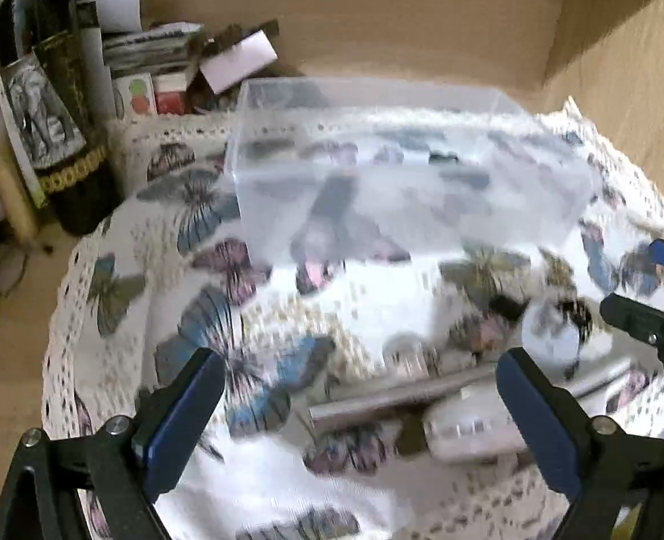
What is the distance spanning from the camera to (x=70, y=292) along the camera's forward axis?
19.9 centimetres

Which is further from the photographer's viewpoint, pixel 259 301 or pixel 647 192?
pixel 647 192

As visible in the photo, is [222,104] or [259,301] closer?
[259,301]

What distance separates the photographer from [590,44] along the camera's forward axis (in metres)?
0.320

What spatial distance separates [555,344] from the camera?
0.159 meters

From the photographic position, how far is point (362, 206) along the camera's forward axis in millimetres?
195

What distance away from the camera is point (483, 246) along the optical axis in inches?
9.53

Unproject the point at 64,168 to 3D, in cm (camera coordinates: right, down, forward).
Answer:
(-20.3, -7.2, 19.9)

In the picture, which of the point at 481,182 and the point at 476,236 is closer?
the point at 481,182

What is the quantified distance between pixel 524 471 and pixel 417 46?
0.462 meters

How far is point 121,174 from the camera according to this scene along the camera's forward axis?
27.7 centimetres

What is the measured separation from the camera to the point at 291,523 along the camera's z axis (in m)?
0.123

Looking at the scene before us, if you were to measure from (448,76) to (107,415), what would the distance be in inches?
20.56

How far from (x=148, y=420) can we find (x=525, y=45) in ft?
1.950

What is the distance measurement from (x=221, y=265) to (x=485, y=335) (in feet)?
0.561

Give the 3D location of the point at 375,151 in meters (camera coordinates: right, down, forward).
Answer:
(0.042, -0.117, 0.332)

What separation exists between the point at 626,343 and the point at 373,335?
192 mm

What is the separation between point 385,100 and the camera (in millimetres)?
309

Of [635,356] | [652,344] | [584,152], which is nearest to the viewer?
[652,344]

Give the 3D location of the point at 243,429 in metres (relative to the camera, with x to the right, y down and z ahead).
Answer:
(-0.044, 0.077, 0.154)

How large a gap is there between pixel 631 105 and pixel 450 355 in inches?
16.72

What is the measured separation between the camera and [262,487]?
0.135 meters

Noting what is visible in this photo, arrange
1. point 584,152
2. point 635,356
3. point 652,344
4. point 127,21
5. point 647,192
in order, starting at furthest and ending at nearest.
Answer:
1. point 584,152
2. point 647,192
3. point 127,21
4. point 635,356
5. point 652,344
